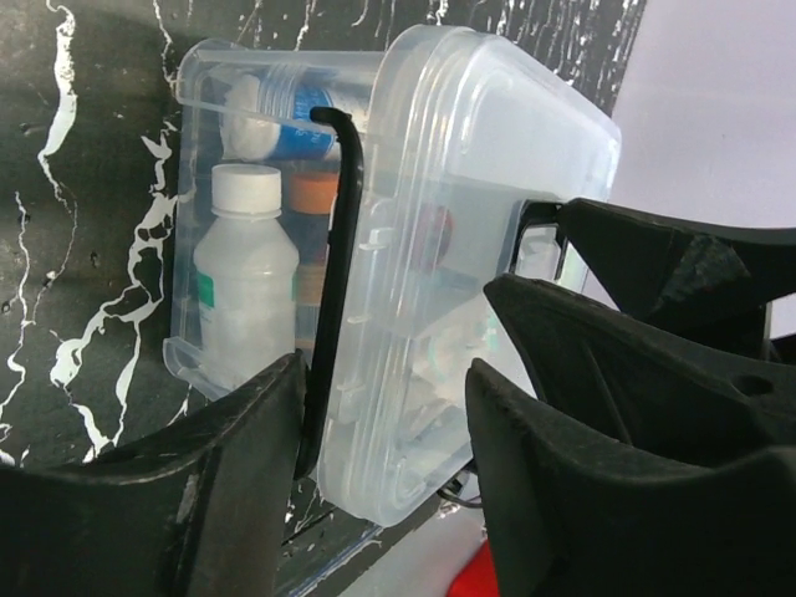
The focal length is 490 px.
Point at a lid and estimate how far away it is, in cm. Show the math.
Location: (246, 189)
Edges: (213, 189), (280, 189)
Size in pixels = 280 - 213 = 67 px
True size: about 2.7 cm
Depth = focal length * true size / size in pixels = 490 * 2.7 / 67 = 19.7 cm
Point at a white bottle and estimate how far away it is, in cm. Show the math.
Location: (244, 258)
Edges: (198, 277), (294, 277)
Size in pixels = 294 - 198 = 96 px
True size: about 4.1 cm
Depth = focal length * true size / size in pixels = 490 * 4.1 / 96 = 20.9 cm
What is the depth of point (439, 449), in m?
0.215
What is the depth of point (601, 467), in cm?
6.5
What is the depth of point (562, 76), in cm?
53.3
